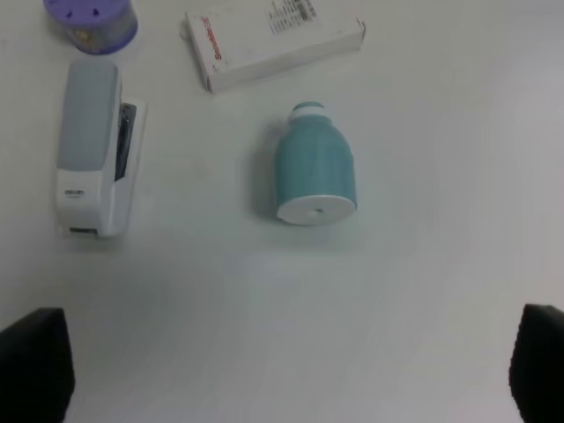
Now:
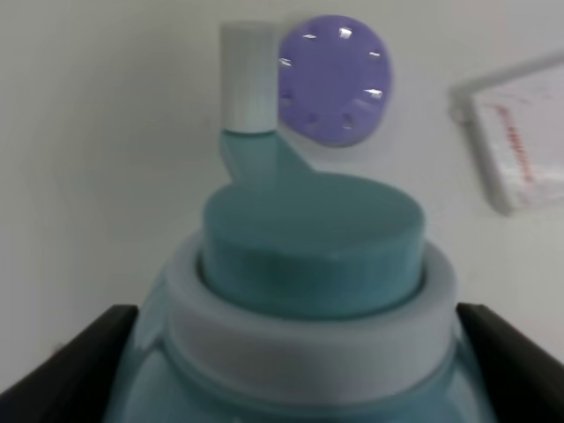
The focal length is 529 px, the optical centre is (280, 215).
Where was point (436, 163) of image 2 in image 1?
[170, 65]
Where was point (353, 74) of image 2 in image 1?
out of view
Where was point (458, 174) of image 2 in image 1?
[185, 71]
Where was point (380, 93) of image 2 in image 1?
out of view
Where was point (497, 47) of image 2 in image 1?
out of view
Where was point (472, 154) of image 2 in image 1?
[194, 59]
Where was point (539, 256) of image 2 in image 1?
[235, 118]
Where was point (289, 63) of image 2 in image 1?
out of view
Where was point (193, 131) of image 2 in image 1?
out of view
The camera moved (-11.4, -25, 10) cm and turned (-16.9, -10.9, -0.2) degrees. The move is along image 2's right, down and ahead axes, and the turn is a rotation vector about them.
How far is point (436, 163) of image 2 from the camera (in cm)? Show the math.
Match in image 1: (170, 65)
Lens distortion: small
With the camera's turn undone = (170, 65) rotated by (16.9, 10.9, 0.2) degrees = (266, -120)
Parallax in y = -120 - 163 = -283 px
Pixels from centre = -120 - 215 = -335 px
Depth = (focal length * move down - pixels from centre * move ahead) / parallax = (529 * (-25) - (-335) * 10) / (-283) = (-13225 - (-3350)) / (-283) = -9875 / (-283) = 34.9 cm
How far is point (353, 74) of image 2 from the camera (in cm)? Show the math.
Match in image 1: out of view, so can't triangulate
Estimated depth ≈ 30.9 cm
